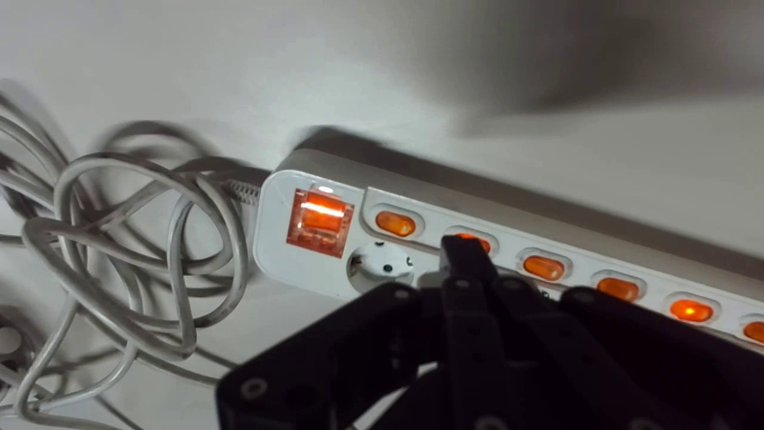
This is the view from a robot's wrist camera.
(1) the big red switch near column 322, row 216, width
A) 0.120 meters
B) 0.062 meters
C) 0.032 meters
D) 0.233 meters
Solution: C
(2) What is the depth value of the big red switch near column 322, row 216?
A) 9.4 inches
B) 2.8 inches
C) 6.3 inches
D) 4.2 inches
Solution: A
